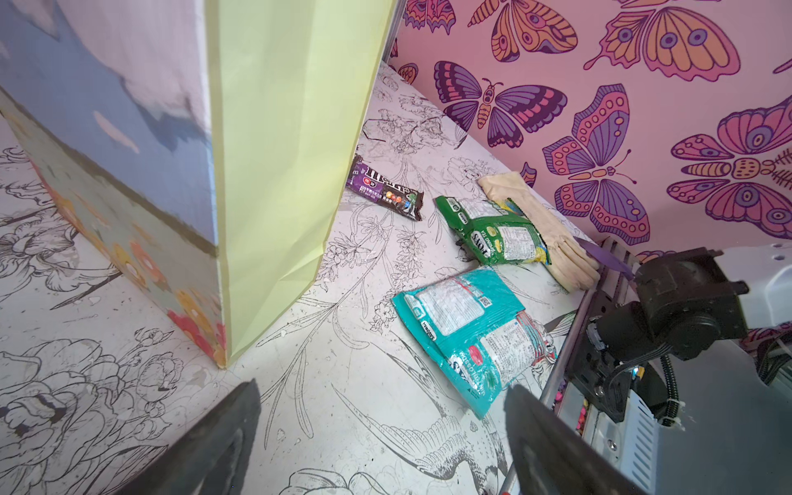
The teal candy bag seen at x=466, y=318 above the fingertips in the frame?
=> yes
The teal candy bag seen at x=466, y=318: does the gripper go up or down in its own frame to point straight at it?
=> down
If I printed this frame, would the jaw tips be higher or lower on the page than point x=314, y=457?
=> higher
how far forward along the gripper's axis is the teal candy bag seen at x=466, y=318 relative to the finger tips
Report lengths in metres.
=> 0.169 m
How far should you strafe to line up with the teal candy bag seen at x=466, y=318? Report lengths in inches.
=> 3.5 in right
